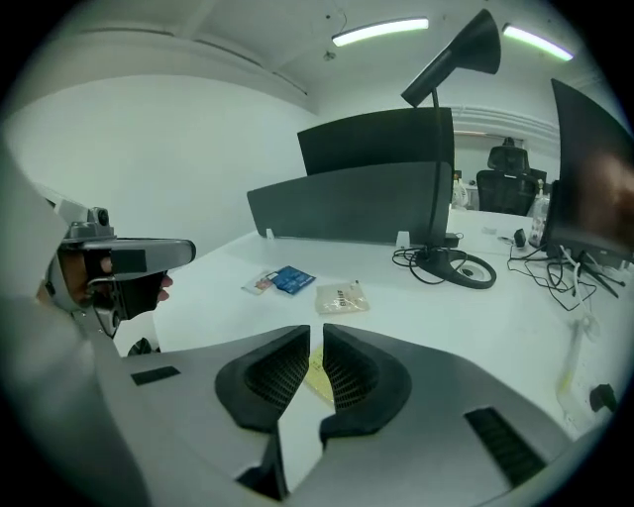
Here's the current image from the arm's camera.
1. Please report the distance between the lens and point 276,182. In cm, please.
It's about 195.3 centimeters away.
2. Find the depth of point 218,324. In cm, please.
Roughly 26.7 centimeters.
3. Depth reading at point 344,274? In cm, please.
About 36.9 centimeters.
4. Tell me the distance from the viewpoint to point 284,147. In cm, please.
Looks like 202.0 centimeters.
5. Depth reading at point 284,244? In cm, please.
Depth: 64.1 centimeters.
6. In three-dimensional space, how far apart are point 218,324 and point 246,257? In cm, please.
About 33.9 centimeters apart.
7. How far away from the viewer does point 246,257 sit? In cm, please.
Roughly 57.3 centimeters from the viewpoint.
